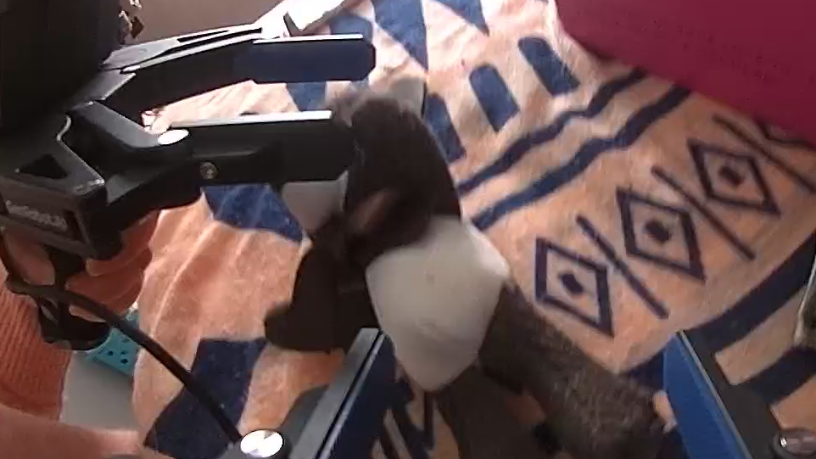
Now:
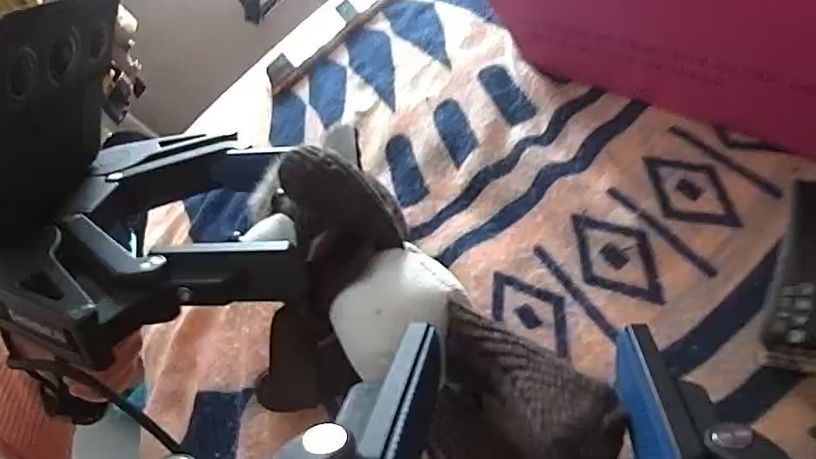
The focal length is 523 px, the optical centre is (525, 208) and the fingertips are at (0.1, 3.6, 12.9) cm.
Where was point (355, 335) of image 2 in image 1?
[400, 298]
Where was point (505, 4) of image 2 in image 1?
out of view
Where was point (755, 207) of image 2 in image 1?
[792, 199]
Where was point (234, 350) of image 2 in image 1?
[245, 298]
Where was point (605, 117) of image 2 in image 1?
[649, 98]
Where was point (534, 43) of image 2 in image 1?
[583, 19]
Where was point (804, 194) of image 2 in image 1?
out of view
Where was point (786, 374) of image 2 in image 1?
out of view
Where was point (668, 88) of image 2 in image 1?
[715, 77]
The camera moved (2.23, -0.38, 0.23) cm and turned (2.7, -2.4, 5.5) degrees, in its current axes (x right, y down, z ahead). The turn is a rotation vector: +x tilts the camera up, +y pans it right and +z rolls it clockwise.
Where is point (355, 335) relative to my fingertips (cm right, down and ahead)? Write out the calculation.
In image 1: (400, 298)
Lens distortion: too large to triangulate
Estimated depth ≈ 12.9 cm
Right of the camera ≈ -4.4 cm
Down from the camera ≈ 3.3 cm
From the fingertips = (right, down, depth) - fingertips = (-4.4, 3.3, 12.9) - (0.1, 3.6, 12.9) = (-4.5, -0.3, 0.0) cm
Would closing now pinch that exact spot? maybe
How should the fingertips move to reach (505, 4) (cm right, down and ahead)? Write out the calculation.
In image 1: out of view, so can't triangulate
Estimated depth ≈ 20.3 cm
Right of the camera ≈ -0.8 cm
Down from the camera ≈ -8.4 cm
From the fingertips = (right, down, depth) - fingertips = (-0.8, -8.4, 20.3) - (0.1, 3.6, 12.9) = (-0.9, -12.0, 7.4) cm
Would closing now pinch that exact spot? no
